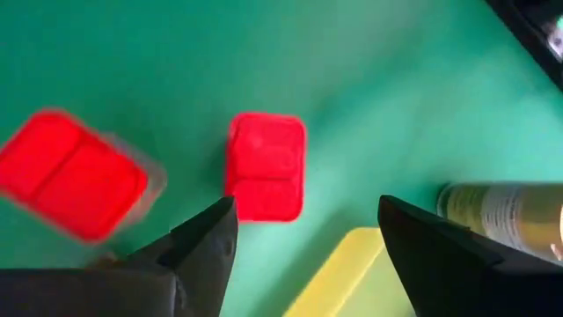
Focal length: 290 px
Projected onto the approach axis, the distance from the fingertips to the red lid @ 76,181 comes to four centimetres.
To line the gripper up with the red lid @ 76,181, it needs to move twelve centimetres left.
